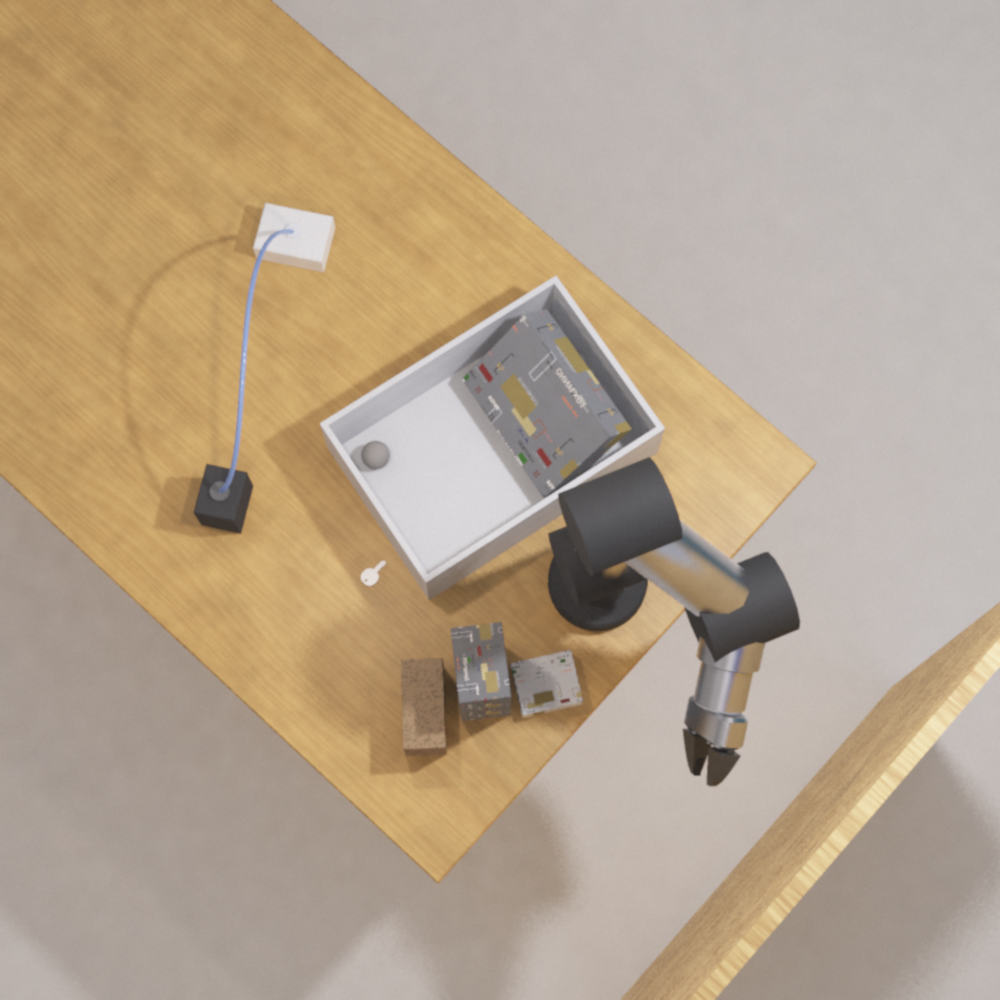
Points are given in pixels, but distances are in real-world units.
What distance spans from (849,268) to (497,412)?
1.134 meters

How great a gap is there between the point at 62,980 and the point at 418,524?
113.4 centimetres

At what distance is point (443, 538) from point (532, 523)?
13.6 centimetres

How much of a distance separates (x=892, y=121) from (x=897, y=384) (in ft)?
1.688

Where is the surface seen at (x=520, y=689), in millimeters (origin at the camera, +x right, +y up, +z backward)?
(27, -253, -2592)

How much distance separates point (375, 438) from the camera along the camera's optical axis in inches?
106.46

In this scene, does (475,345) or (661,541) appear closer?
(661,541)

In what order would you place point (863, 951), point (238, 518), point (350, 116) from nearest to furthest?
point (238, 518)
point (350, 116)
point (863, 951)

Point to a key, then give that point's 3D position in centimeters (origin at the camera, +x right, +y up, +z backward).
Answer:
(372,574), at (-17.5, -10.2, -265.6)

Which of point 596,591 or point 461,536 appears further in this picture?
point 461,536

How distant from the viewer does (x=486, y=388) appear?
266.5 cm

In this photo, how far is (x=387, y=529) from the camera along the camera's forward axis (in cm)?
259.3

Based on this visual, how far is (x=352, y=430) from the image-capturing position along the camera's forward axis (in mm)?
2673

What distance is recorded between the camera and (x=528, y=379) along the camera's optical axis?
2.618m

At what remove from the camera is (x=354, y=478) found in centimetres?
259.7

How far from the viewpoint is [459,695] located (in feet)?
8.035

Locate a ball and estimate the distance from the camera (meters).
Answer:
(375, 455), 2.658 meters

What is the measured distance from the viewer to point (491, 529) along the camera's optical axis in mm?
2672

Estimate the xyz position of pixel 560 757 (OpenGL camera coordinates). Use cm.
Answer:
(10.4, -44.2, -332.6)
